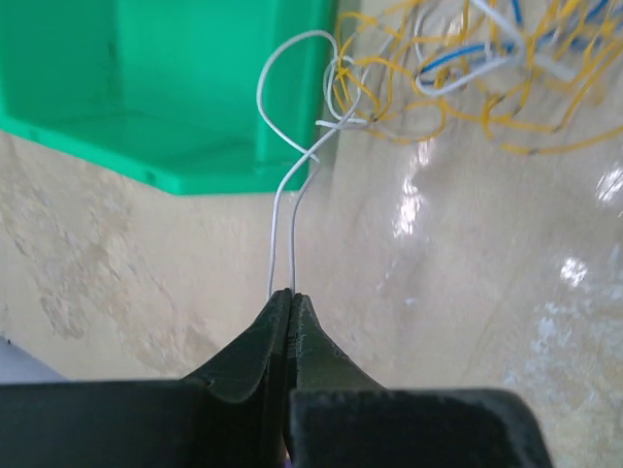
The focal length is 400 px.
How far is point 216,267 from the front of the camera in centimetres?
30.4

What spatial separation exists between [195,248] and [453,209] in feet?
0.63

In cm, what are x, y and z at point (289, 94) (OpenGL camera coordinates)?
(-1.0, 6.6, -18.9)

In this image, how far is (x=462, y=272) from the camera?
217 millimetres

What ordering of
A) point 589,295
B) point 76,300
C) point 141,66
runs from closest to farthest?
point 589,295, point 141,66, point 76,300

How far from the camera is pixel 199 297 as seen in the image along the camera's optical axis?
1.065 ft

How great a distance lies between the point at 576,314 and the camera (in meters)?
0.20

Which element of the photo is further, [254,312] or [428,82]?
[254,312]

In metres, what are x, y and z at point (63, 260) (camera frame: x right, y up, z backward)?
(-0.251, -0.027, -0.404)

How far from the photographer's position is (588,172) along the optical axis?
175 mm

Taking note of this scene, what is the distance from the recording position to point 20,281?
465mm

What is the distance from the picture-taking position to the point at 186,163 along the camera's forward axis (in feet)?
0.65

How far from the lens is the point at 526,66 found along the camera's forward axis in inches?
6.80

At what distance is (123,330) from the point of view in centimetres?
39.5

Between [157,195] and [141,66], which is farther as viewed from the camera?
[157,195]

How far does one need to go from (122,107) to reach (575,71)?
0.27m

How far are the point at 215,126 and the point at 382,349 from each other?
0.588 feet

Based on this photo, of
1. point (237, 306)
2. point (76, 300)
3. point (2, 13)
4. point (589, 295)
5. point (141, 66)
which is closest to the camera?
point (589, 295)

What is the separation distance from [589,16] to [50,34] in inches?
10.85

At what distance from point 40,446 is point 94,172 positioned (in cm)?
34.8

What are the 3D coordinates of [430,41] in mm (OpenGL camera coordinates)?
(56, 90, -187)

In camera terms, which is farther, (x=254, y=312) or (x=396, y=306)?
(x=254, y=312)
